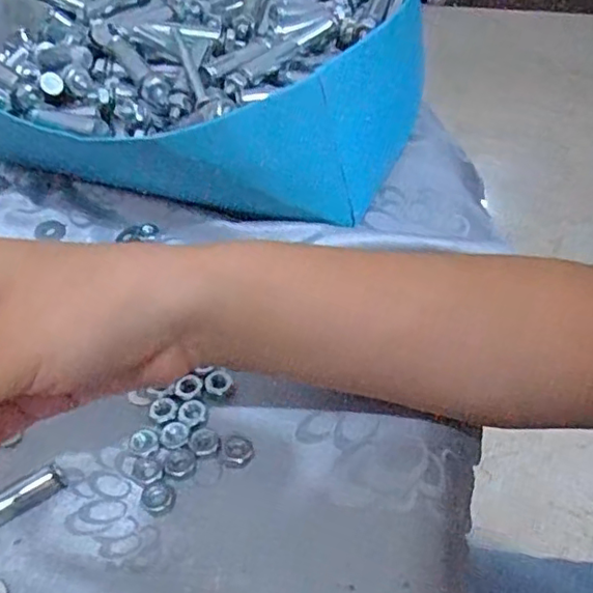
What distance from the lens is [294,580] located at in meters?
0.237

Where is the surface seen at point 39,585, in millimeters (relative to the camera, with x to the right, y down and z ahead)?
(-101, 114, 237)

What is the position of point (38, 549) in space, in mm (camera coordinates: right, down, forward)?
(-105, 103, 246)

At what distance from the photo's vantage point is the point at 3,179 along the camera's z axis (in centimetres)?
41.8

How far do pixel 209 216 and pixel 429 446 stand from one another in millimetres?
187

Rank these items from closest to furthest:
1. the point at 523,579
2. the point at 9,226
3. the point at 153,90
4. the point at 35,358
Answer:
the point at 35,358 → the point at 153,90 → the point at 9,226 → the point at 523,579

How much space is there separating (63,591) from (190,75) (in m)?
0.255

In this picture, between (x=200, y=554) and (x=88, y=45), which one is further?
(x=88, y=45)

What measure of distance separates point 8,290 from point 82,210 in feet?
0.659

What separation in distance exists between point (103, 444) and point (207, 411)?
0.163ft

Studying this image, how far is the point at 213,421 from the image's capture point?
0.931ft

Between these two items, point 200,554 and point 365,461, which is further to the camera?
point 365,461

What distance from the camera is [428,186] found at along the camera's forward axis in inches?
16.07

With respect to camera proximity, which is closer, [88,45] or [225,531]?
[225,531]

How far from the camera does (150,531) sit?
25.1cm

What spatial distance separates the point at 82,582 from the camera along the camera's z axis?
0.780 feet

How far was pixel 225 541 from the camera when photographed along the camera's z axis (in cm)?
24.7

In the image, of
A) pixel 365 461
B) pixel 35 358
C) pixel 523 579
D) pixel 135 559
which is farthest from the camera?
pixel 523 579

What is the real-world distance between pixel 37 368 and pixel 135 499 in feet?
0.298

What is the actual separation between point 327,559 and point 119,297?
13.2 centimetres

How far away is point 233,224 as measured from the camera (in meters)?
0.369

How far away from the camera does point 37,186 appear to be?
0.407 m

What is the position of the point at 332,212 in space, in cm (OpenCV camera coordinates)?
(2.2, -5.1, 38.5)
